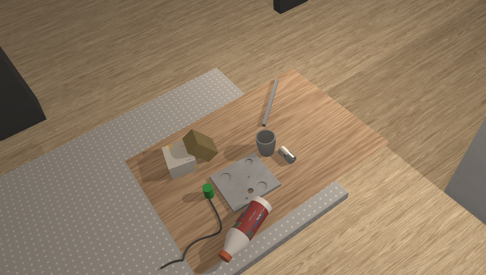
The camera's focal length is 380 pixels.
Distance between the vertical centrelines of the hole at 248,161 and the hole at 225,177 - 8.2 centimetres
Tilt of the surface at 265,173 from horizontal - 0 degrees
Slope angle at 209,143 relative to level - 54 degrees
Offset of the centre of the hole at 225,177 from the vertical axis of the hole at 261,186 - 10.4 centimetres
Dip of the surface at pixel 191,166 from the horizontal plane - 90 degrees
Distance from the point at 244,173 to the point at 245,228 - 18.9 centimetres
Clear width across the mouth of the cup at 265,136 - 4.8 centimetres
